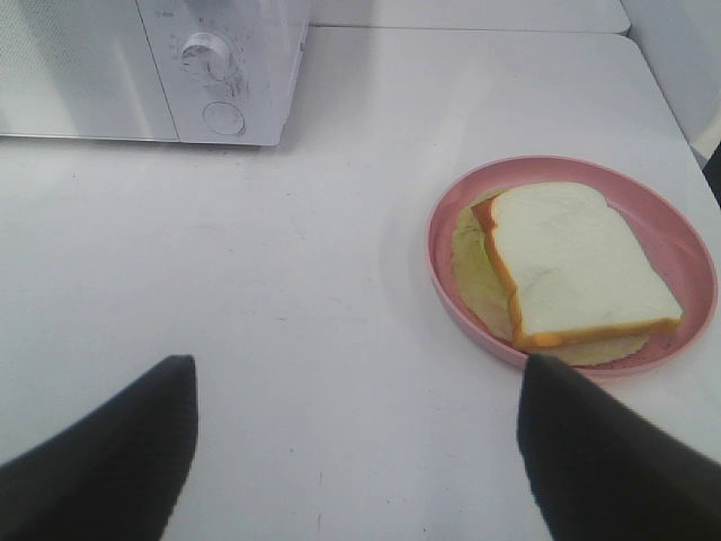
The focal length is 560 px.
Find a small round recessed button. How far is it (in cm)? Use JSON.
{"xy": [223, 118], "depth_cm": 49.9}
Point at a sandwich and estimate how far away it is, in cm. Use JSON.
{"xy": [554, 271], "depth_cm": 38.1}
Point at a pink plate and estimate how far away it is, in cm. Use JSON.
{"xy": [677, 253], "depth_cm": 43.9}
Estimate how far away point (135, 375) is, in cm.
38.7
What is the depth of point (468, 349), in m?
0.399
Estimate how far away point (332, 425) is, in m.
0.364
